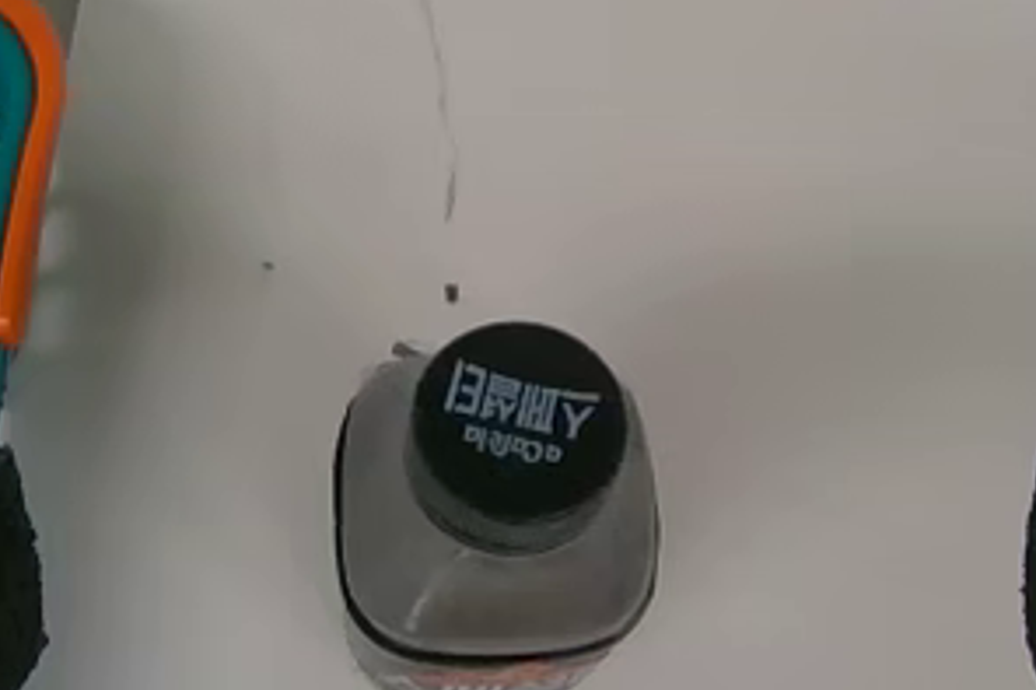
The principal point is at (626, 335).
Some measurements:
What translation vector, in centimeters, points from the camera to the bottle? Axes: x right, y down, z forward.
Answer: (-2.3, 2.5, 23.6)
